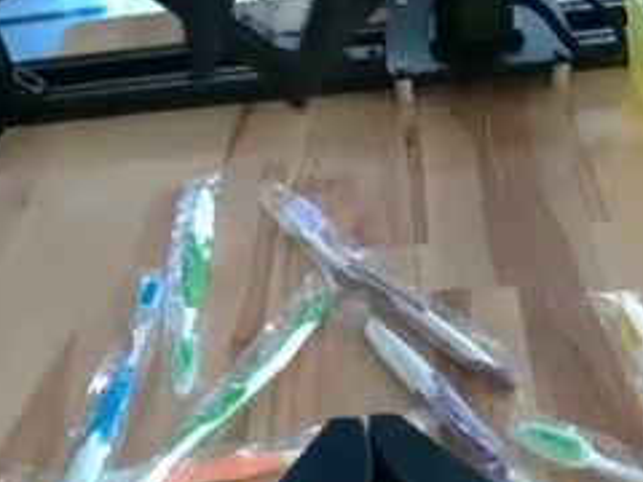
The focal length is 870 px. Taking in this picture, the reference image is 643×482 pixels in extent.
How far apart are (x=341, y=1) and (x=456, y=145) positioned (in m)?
0.240

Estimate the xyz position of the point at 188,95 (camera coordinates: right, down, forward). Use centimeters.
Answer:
(-9.8, -10.6, 64.3)

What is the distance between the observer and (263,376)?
0.412m

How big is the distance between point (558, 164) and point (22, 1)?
2.964 m

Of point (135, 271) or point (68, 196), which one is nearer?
point (135, 271)

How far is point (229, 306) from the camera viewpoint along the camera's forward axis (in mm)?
462

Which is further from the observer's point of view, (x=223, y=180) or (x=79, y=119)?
(x=79, y=119)

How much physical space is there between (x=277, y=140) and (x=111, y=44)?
0.222 metres

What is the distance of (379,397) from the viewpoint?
1.302 feet

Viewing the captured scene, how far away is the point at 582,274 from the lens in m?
0.447

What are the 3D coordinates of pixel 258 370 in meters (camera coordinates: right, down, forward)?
(-0.031, 0.063, 0.414)

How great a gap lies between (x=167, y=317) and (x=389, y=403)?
0.131 metres

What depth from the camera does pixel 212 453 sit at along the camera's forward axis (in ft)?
1.244

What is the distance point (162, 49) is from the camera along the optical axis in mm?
688

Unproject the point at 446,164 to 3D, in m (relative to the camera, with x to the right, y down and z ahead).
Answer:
(0.076, -0.046, 0.544)

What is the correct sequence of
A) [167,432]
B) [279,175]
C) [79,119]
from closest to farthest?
[167,432], [279,175], [79,119]

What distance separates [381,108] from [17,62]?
30.7 cm

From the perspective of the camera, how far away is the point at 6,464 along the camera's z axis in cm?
39.3

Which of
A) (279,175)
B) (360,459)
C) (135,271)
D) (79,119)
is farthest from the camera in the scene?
(79,119)

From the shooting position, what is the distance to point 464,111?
0.590m

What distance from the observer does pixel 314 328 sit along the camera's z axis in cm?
44.0

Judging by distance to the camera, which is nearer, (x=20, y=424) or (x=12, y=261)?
(x=20, y=424)

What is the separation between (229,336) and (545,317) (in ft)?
0.518
